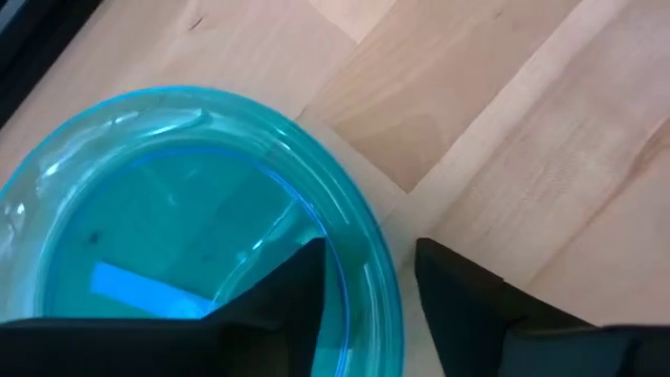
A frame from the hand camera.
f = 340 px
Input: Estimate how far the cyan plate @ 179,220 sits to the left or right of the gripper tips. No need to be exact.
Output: Left 7 cm.
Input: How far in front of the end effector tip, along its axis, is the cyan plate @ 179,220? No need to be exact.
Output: Roughly 2 cm.
